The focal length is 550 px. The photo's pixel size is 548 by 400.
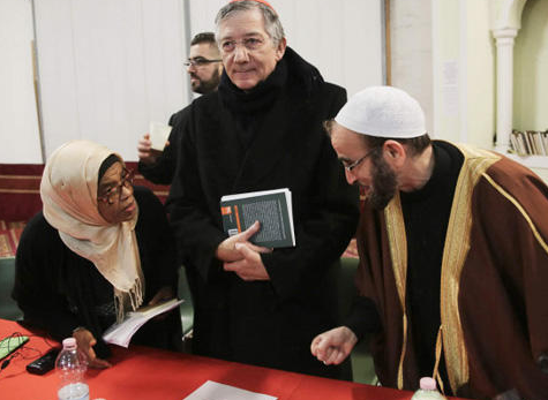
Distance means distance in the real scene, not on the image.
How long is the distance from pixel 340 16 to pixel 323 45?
33 centimetres

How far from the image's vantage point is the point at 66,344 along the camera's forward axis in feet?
5.50

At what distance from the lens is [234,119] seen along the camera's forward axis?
79.1 inches

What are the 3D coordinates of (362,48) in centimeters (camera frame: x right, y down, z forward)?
(86, -147, 523)

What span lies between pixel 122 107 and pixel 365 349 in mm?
5190

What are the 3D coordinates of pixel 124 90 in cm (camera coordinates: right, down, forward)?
(-189, -138, 688)

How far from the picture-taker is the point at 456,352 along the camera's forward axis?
1.62m

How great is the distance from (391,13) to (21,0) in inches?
200

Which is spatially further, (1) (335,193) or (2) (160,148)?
(2) (160,148)

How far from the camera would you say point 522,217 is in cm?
146

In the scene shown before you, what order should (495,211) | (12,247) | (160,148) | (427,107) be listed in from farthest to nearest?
(12,247) → (427,107) → (160,148) → (495,211)

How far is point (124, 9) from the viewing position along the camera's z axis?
668 cm

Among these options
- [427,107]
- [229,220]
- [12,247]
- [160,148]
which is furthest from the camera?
[12,247]

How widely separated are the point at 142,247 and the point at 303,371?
2.53 ft

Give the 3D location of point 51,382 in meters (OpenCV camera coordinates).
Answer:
(-0.72, 0.59, 1.81)

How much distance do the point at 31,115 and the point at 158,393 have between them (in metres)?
6.89

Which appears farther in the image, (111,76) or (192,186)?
(111,76)

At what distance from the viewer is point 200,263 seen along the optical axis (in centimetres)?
194

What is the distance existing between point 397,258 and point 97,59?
244 inches

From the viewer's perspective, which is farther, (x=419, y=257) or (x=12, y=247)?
(x=12, y=247)

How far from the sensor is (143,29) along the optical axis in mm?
6585

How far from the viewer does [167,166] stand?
265cm

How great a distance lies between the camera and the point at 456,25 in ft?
14.7
